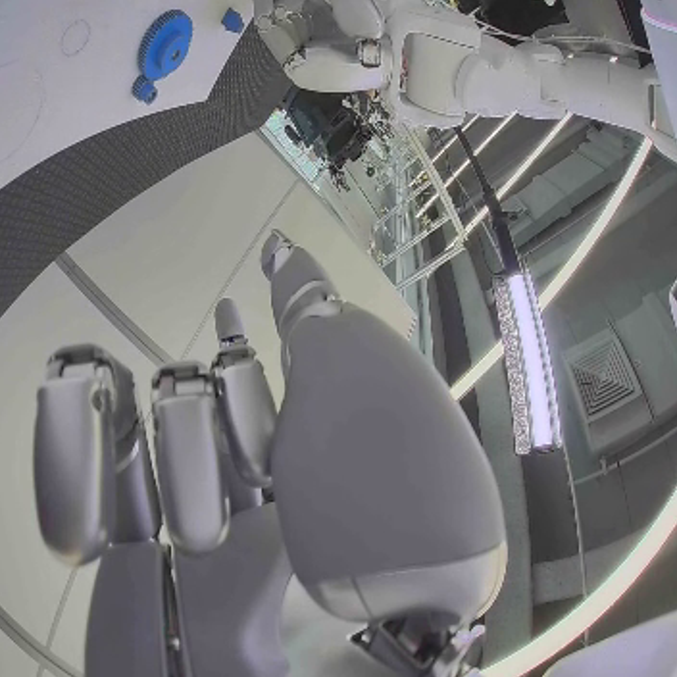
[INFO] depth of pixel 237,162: 103.6 centimetres
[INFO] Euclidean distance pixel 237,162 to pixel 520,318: 119.1 centimetres
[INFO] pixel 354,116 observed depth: 172.3 centimetres
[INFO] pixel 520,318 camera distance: 58.1 centimetres
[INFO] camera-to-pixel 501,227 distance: 65.1 centimetres
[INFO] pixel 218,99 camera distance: 31.8 centimetres
